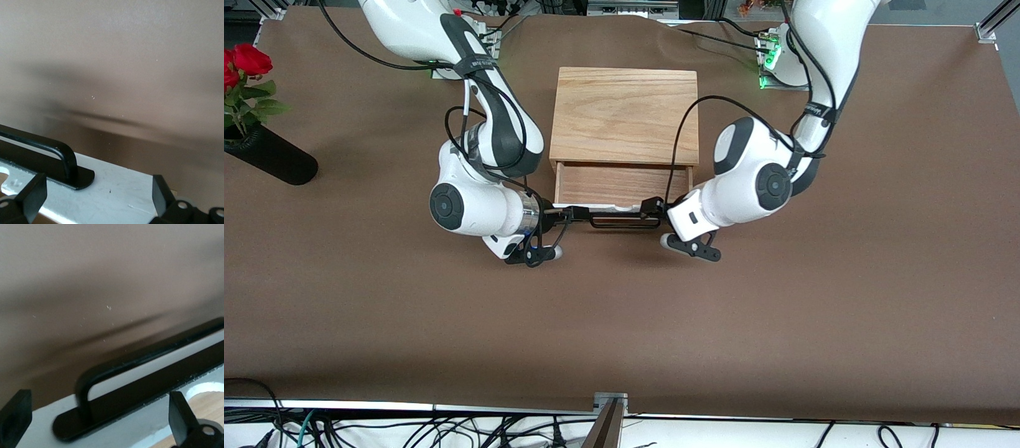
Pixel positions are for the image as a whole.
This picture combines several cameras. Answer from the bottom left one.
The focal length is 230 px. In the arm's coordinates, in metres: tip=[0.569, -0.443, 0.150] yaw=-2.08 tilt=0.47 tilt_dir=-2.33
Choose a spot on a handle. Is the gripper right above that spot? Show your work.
Handle: at (162, 358)
Where the gripper would land: (92, 383)
Gap right in the picture: about 0.077 m
Gap up in the picture: about -0.002 m
Picture right, in the arm's axes = (cos(yaw), sin(yaw)) = (cos(-2.08), sin(-2.08)) = (-0.487, -0.873)
Picture up, in the arm's axes = (-sin(yaw), cos(yaw)) = (0.873, -0.487)
Move = gap right * picture right + gap up * picture up = 0.077 * (-0.487, -0.873) + (-0.002) * (0.873, -0.487) = (-0.039, -0.066) m
Target = tip + move = (0.569, -0.443) + (-0.039, -0.066) = (0.530, -0.509) m
Distance to move = sqrt((-0.039)^2 + (-0.066)^2) = 0.077 m
Lined up (within 0.02 m)? 0.077 >= 0.02, so no
